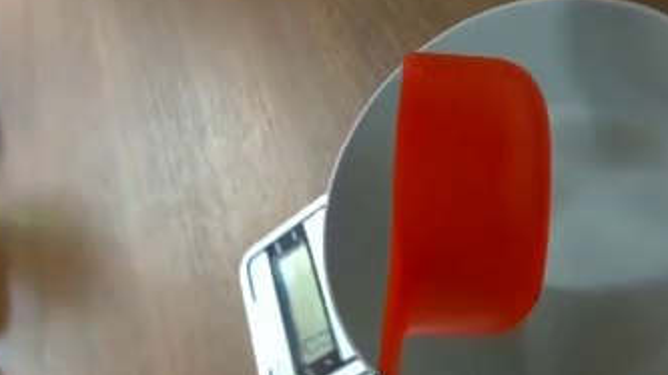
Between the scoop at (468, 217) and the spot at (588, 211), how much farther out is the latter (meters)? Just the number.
0.096
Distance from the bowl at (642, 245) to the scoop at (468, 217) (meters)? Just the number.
0.109
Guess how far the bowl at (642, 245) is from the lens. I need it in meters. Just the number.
0.182
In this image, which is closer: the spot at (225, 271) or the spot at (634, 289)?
spot at (634, 289)
